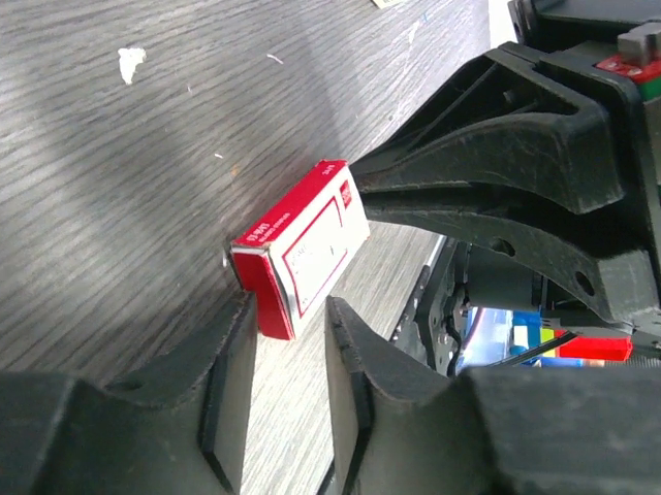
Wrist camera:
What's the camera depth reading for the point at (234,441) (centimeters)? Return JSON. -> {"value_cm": 9.6}
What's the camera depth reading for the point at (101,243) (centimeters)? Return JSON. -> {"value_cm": 10.2}
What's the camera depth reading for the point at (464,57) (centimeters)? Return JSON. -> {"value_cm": 42.1}
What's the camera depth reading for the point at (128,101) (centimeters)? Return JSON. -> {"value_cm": 10.7}
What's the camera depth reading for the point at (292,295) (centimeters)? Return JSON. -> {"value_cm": 14.7}
